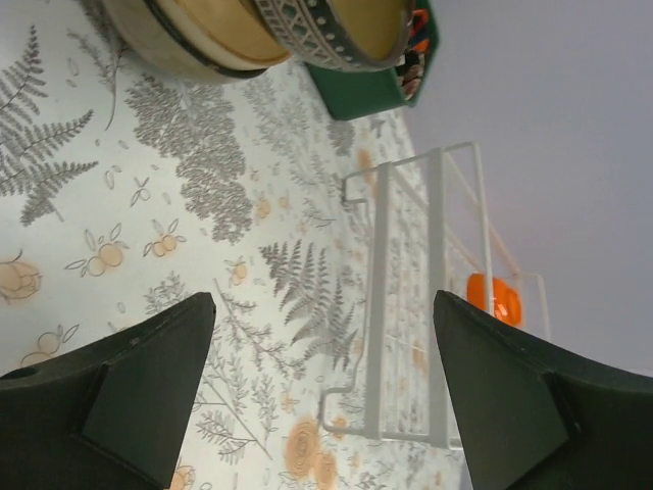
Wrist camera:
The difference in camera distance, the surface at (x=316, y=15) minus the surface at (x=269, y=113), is -19.0 cm.
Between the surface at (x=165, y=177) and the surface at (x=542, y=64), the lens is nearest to the surface at (x=165, y=177).
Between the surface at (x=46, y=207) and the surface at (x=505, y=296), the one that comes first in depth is the surface at (x=46, y=207).
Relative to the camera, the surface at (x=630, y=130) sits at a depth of 53.0 cm.
